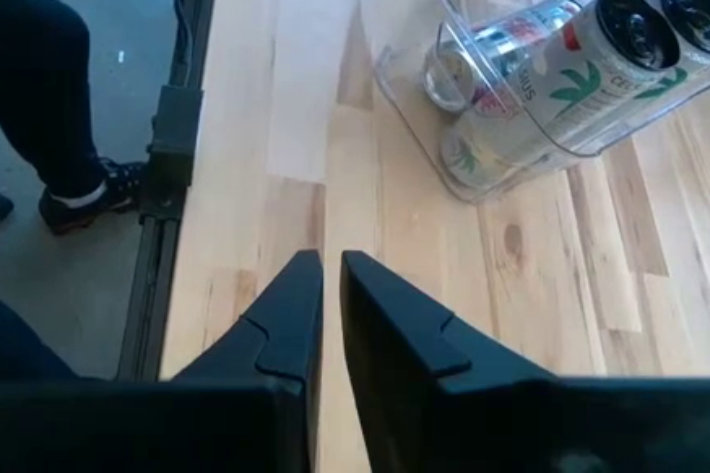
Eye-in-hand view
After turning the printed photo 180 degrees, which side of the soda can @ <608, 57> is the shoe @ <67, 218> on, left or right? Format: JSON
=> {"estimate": "right"}
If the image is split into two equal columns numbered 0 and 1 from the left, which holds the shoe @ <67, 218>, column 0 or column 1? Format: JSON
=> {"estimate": "column 0"}
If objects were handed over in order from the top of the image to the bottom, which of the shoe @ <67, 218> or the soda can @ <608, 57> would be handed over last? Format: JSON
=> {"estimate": "the shoe"}
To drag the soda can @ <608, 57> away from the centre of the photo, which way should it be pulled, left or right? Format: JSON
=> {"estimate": "right"}
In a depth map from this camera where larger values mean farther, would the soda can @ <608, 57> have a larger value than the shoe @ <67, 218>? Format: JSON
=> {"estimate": "no"}
